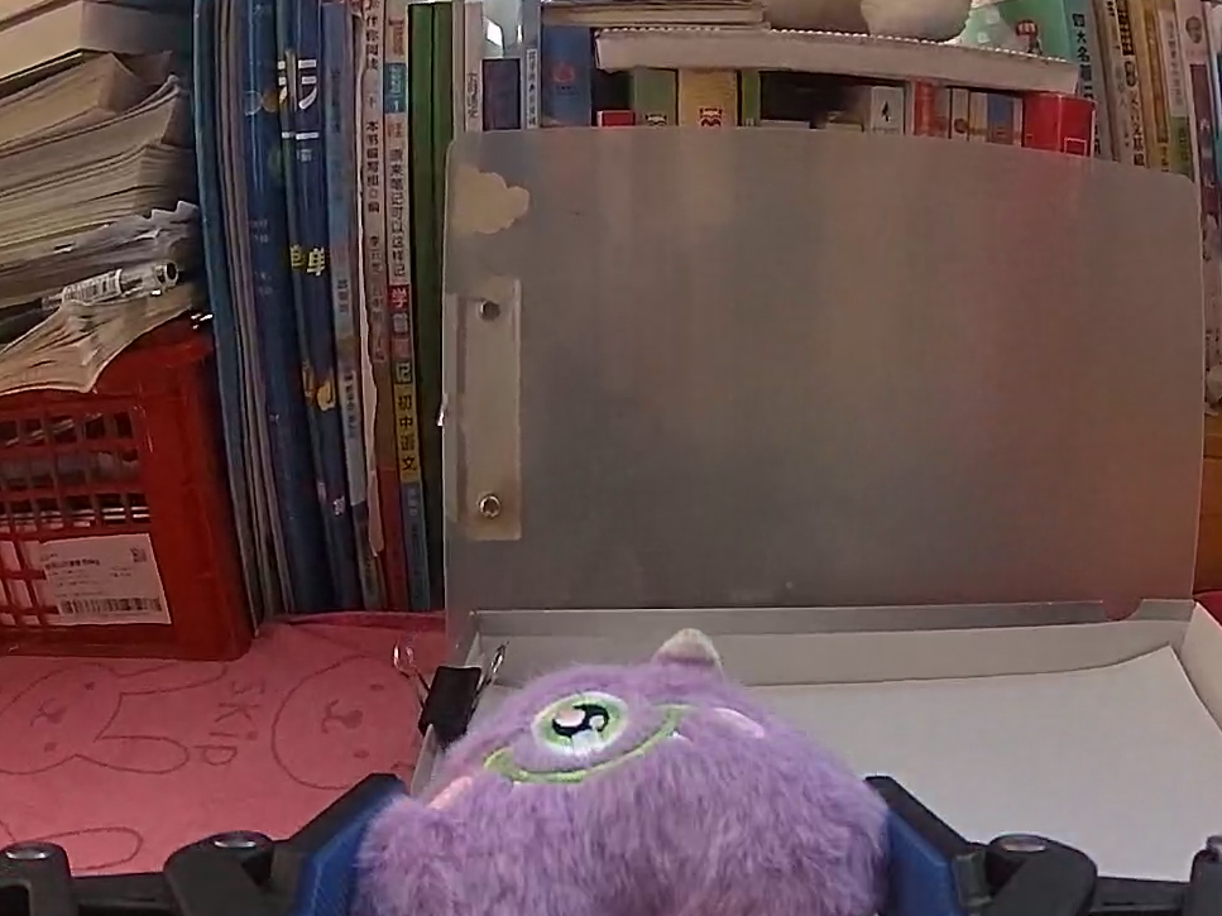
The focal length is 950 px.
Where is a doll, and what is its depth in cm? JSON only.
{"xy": [636, 864], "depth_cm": 11.2}
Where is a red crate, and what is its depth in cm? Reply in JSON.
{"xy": [67, 494], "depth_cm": 34.4}
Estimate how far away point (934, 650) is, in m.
0.35
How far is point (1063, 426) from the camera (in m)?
0.35
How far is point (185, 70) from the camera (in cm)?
29.9
